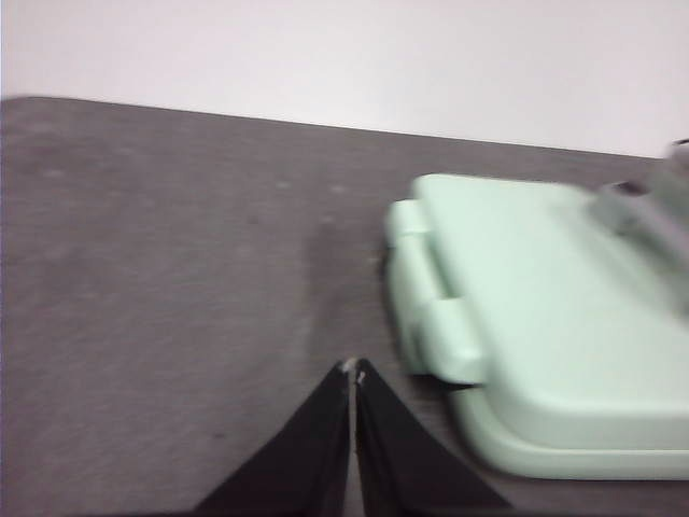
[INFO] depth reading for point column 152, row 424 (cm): 29
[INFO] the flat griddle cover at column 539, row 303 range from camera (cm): 29
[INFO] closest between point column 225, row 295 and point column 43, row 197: point column 225, row 295
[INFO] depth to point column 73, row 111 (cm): 64
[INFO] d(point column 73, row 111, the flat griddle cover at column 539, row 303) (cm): 63
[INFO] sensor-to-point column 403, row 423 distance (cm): 9
